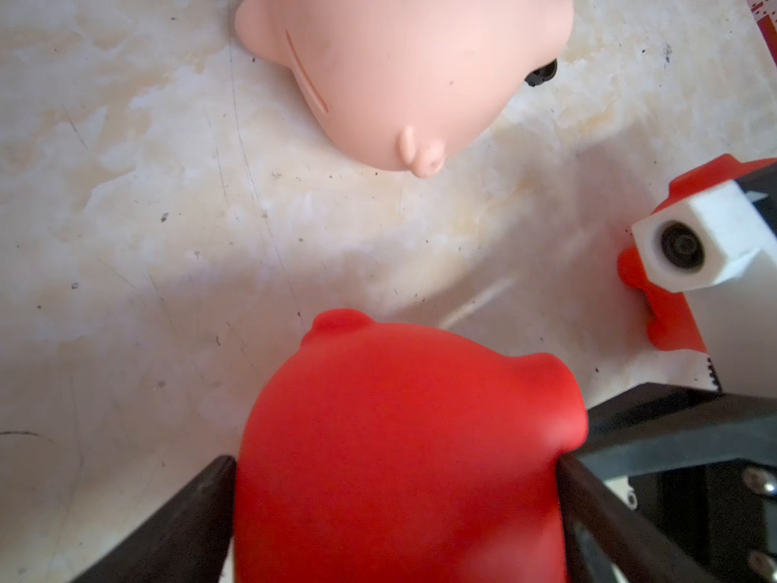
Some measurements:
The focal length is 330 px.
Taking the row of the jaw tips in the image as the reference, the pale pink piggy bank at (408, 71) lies above it.
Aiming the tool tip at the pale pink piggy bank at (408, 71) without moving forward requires 1 cm to the right and 10 cm up.
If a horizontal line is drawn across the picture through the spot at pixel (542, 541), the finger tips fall above it.
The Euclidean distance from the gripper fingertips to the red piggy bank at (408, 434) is 3 cm.
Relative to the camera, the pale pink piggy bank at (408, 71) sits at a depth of 11 cm.
